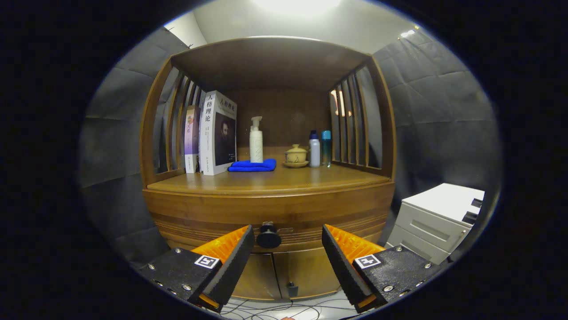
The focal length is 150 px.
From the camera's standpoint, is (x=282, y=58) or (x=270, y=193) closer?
(x=270, y=193)

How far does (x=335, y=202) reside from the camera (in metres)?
0.23

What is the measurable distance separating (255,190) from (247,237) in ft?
0.36

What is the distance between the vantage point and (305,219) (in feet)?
0.75

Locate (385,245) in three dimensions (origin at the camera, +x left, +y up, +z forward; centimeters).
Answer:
(-43.2, -40.7, 44.5)

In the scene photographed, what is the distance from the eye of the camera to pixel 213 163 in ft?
1.13

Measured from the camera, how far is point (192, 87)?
345mm

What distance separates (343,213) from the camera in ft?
0.78

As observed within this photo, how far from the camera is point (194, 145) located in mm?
369

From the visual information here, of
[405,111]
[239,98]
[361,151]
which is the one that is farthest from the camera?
[405,111]

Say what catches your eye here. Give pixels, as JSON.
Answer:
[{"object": "bright ceiling light", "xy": [295, 6]}]

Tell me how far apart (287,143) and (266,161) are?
0.14 m

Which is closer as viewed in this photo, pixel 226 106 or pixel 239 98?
pixel 226 106

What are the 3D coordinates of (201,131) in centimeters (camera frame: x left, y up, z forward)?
(23.7, 10.7, 33.2)

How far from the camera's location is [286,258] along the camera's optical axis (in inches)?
8.81

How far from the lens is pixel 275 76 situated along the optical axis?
41.7 cm

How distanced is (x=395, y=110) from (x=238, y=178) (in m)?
1.19

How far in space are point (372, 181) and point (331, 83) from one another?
0.46 metres
